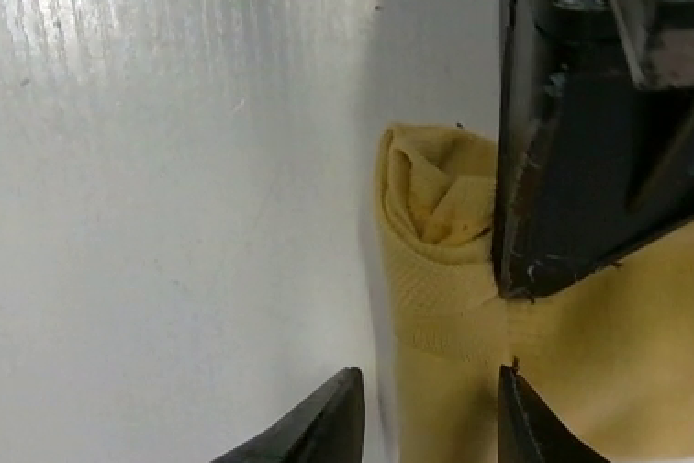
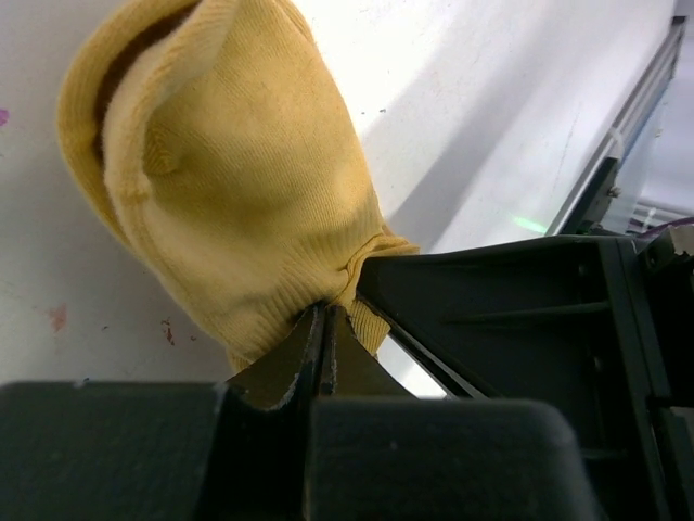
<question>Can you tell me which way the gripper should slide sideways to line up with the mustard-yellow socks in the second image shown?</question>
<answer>left</answer>
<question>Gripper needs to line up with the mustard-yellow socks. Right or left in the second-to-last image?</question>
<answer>right</answer>
